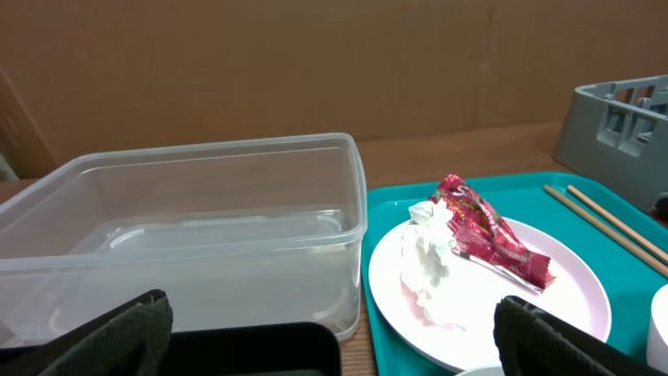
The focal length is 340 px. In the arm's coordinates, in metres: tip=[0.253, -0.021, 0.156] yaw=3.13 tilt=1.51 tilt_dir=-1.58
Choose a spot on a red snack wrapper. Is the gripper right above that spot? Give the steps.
Red snack wrapper: pixel (491, 235)
Going straight down, the gripper lands: below the picture
Error right in the picture: about 0.142 m
Error up in the picture: about 0.196 m
Picture right, in the arm's axes = (cos(yaw), sin(yaw)) = (cos(3.13), sin(3.13)) = (-1.000, 0.012)
Picture up, in the arm's axes = (-sin(yaw), cos(yaw)) = (-0.012, -1.000)
Move = error right * picture right + error up * picture up = 0.142 * (-1.000, 0.012) + 0.196 * (-0.012, -1.000) = (-0.144, -0.194) m
Target = tip + move = (0.253, -0.021) + (-0.144, -0.194) = (0.109, -0.215) m
Length of the move = sqrt((-0.144)^2 + (-0.194)^2) = 0.242 m
Lined up (within 0.02 m)? 0.242 >= 0.02, so no
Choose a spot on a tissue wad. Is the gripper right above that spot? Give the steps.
Tissue wad: pixel (430, 242)
Going straight down, the gripper lands: below the picture
Error right in the picture: about 0.075 m
Error up in the picture: about 0.165 m
Picture right, in the arm's axes = (cos(yaw), sin(yaw)) = (cos(3.13), sin(3.13)) = (-1.000, 0.012)
Picture up, in the arm's axes = (-sin(yaw), cos(yaw)) = (-0.012, -1.000)
Move = error right * picture right + error up * picture up = 0.075 * (-1.000, 0.012) + 0.165 * (-0.012, -1.000) = (-0.077, -0.164) m
Target = tip + move = (0.253, -0.021) + (-0.077, -0.164) = (0.176, -0.185) m
Length of the move = sqrt((-0.077)^2 + (-0.164)^2) = 0.181 m
Lined up (within 0.02 m)? 0.181 >= 0.02, so no
